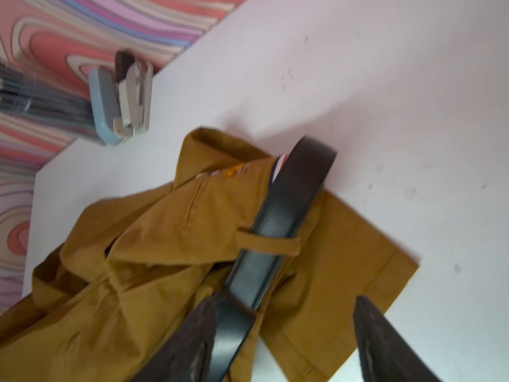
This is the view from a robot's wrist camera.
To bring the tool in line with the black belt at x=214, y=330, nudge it left.
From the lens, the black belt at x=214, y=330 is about 0.078 meters away.
